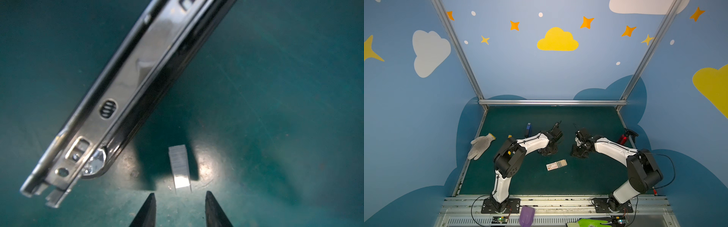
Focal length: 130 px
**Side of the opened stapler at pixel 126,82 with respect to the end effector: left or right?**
left

